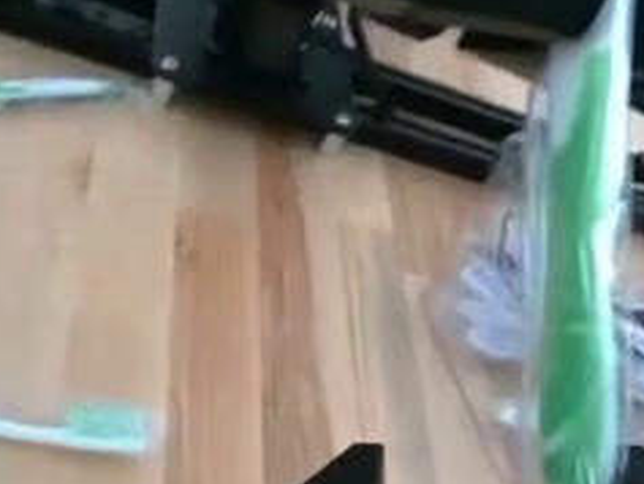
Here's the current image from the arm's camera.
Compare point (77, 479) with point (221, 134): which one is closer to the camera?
Point (77, 479).

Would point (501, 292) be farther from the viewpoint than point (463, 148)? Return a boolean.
False

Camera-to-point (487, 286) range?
~483mm.

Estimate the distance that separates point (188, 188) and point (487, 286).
~170mm.

